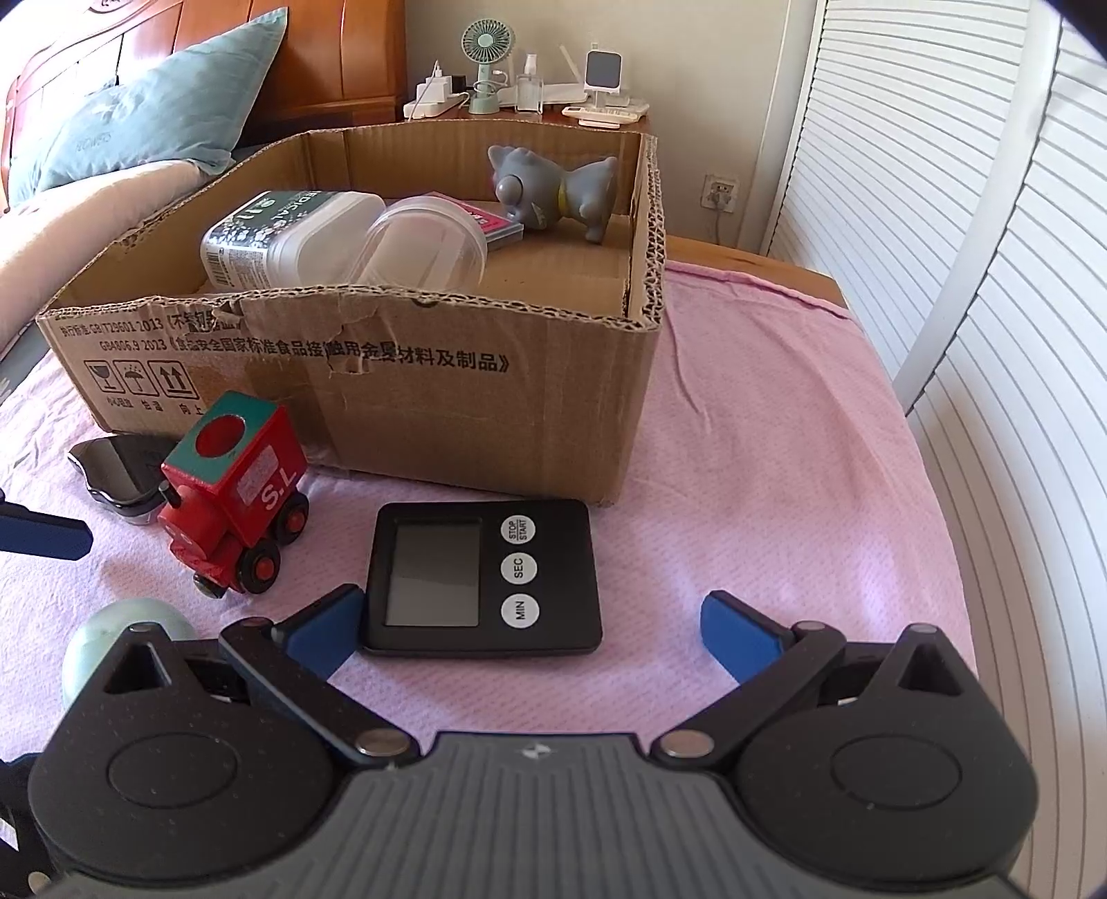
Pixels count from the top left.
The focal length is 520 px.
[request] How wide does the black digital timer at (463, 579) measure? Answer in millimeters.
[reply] 69 mm.
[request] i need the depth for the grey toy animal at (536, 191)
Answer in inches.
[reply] 9.9 in.
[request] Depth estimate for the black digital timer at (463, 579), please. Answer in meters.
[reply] 0.150 m.
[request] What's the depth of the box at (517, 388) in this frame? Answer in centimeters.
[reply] 13.5 cm.
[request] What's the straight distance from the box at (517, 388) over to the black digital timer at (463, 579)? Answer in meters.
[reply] 0.058 m.
